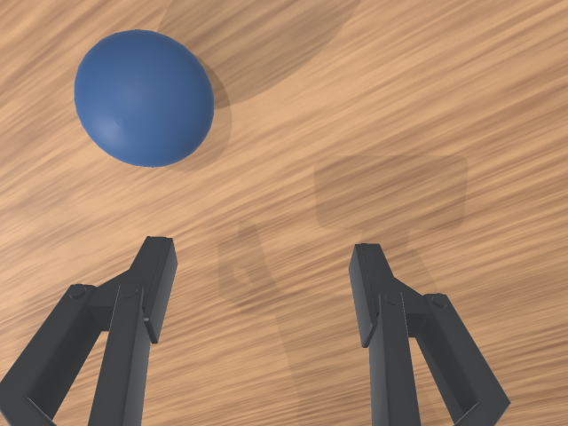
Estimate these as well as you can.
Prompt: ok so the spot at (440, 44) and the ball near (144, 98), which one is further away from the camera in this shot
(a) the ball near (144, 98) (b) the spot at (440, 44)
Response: b

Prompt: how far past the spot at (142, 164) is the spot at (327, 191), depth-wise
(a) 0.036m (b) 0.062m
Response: b

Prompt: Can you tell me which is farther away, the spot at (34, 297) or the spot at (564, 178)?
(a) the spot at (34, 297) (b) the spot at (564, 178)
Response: a

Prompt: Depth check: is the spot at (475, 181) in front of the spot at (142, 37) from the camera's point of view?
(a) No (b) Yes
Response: a

